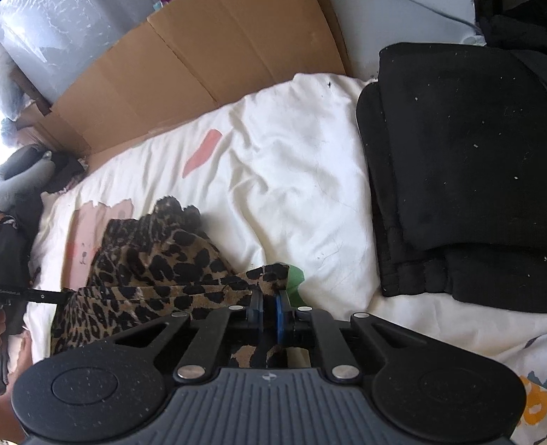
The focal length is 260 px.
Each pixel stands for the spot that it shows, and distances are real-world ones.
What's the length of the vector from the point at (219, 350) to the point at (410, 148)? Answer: 7.7 inches.
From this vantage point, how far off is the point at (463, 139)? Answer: 6.1 inches.
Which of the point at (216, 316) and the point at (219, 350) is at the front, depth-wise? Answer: The point at (219, 350).
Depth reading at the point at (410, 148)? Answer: 7.2 inches.
